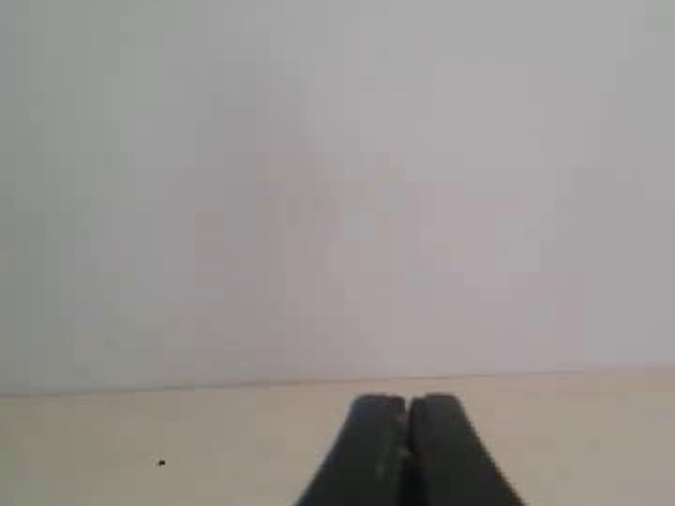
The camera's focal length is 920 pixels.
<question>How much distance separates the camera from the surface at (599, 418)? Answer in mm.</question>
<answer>642 mm</answer>
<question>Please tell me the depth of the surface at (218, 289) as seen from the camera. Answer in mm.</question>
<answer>720 mm</answer>
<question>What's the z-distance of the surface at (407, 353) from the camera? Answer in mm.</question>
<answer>727 mm</answer>
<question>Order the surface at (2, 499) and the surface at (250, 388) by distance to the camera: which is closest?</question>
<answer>the surface at (2, 499)</answer>
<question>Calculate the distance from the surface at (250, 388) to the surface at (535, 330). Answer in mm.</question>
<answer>229 mm</answer>
